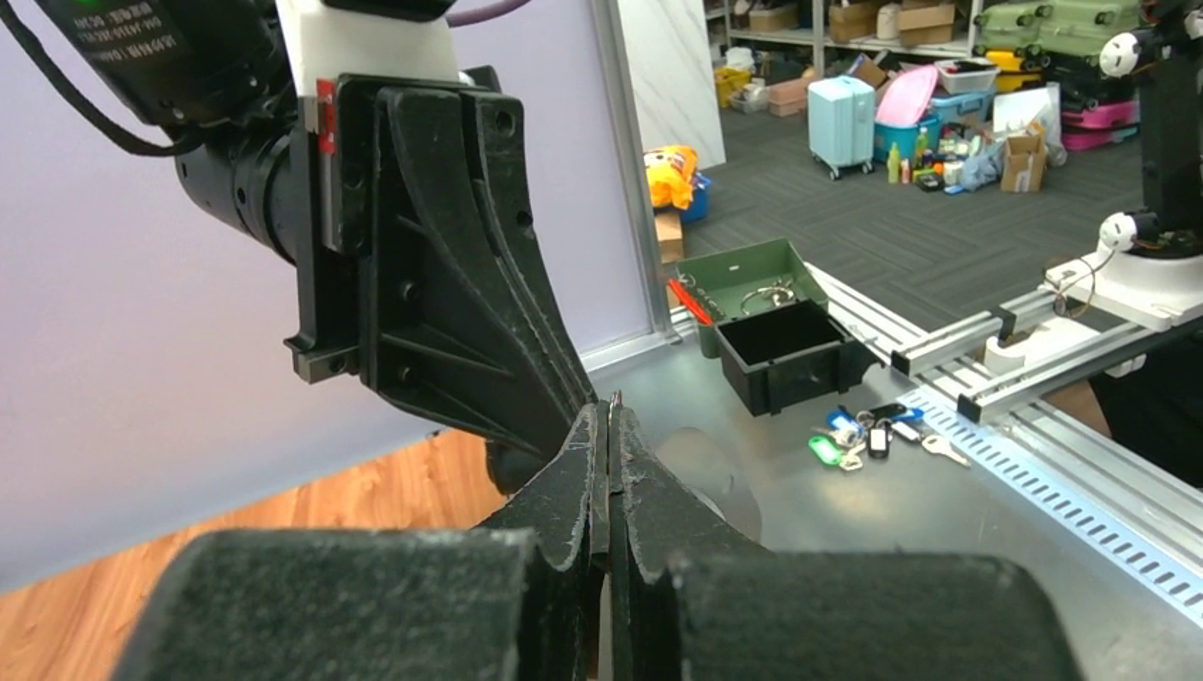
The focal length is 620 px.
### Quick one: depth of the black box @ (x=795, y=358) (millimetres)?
Approximately 714 millimetres

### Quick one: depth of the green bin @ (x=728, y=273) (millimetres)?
Approximately 1004 millimetres

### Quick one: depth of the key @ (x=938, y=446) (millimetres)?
Approximately 661 millimetres

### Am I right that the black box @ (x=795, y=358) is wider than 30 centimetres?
No

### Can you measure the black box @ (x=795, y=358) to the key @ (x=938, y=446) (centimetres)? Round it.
Approximately 18 centimetres

